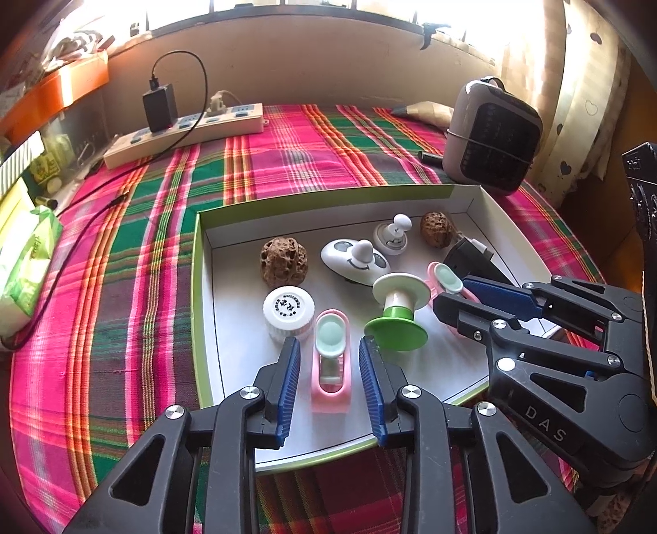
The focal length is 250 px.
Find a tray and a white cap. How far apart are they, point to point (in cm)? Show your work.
Tray: at (197, 288), depth ≈ 11.7 cm
White cap: at (288, 306), depth ≈ 12.7 cm
Difference in the image plane ≈ 4.7 cm
Depth difference = 12.7 - 11.7 = 1.0 cm
Total distance = √(difference in the image plane² + depth difference²) = √(4.7² + 1.0²) = 4.8 cm
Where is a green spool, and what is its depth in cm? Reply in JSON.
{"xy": [396, 325], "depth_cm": 11.4}
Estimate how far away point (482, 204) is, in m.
0.198
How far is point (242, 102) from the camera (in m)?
0.395
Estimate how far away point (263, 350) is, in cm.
13.1
